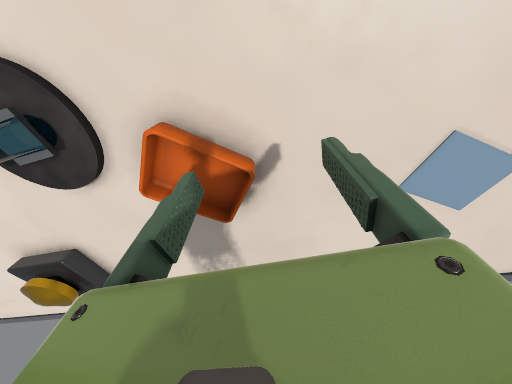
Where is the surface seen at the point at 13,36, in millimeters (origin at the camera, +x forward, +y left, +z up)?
(172, 233, 149)

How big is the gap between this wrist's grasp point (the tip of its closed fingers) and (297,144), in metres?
0.10

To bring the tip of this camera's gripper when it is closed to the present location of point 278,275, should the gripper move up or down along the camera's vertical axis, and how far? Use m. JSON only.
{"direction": "down", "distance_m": 0.040}

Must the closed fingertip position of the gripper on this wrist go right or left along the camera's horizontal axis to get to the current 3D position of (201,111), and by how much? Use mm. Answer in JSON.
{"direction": "left", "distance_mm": 64}

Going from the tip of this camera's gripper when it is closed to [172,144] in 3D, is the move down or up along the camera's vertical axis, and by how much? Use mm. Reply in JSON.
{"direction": "up", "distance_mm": 41}

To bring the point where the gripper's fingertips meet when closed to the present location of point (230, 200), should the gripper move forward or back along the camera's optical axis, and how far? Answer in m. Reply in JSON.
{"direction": "forward", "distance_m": 0.133}

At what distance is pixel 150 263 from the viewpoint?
3.49 inches

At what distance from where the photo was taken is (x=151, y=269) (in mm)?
88

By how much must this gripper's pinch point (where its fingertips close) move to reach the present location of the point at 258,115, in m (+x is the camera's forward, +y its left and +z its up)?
(0.063, -0.002, 0.069)

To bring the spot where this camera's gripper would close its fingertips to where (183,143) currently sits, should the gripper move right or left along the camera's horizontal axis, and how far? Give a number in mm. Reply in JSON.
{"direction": "left", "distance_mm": 80}

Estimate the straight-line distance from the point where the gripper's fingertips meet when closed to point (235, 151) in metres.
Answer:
0.10

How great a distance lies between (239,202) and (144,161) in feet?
0.40

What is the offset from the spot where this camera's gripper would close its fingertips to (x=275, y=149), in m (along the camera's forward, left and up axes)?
(0.087, -0.024, 0.035)

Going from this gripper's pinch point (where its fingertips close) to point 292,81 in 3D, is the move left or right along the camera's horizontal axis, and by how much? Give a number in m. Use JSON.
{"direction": "right", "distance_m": 0.037}

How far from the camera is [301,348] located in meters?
0.03

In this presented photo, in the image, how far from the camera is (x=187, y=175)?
0.14m

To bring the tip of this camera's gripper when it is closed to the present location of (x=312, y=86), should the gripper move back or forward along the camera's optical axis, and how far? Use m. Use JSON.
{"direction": "forward", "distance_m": 0.044}

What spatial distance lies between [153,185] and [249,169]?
0.480 ft

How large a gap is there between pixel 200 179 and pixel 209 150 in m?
0.07

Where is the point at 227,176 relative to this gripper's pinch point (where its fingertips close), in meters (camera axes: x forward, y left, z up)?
(0.107, 0.041, 0.002)
